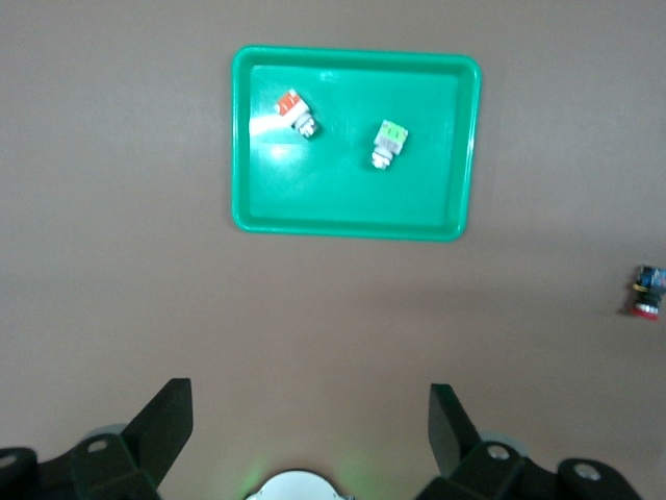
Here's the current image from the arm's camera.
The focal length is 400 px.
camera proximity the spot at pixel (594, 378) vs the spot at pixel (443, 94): spot at pixel (443, 94)
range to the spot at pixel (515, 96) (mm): 568
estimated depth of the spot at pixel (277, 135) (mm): 578
